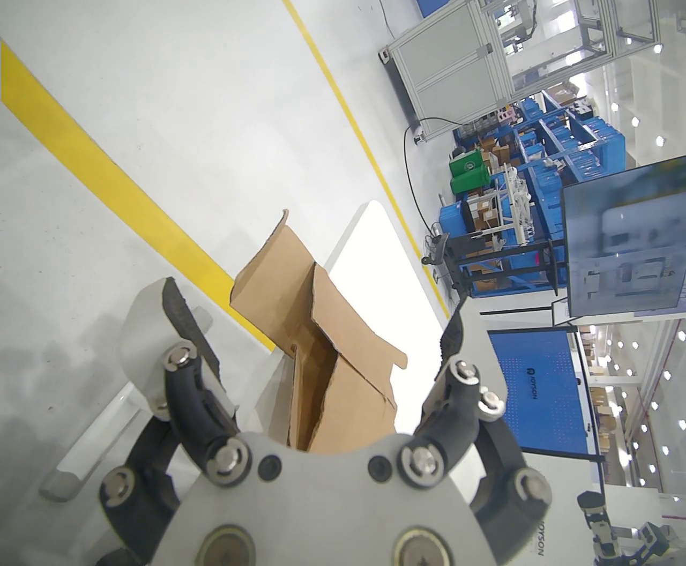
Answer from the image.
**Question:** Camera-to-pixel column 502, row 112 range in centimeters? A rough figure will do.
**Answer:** 432

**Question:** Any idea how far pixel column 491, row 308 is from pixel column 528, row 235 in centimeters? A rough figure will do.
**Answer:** 127

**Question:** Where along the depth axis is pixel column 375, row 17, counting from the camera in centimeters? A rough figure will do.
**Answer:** 249

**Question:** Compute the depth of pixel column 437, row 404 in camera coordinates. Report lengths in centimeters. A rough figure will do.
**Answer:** 8

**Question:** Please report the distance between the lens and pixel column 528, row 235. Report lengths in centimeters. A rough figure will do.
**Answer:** 239

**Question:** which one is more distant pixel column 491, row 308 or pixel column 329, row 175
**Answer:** pixel column 491, row 308

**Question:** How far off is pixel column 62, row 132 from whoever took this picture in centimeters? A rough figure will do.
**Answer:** 55

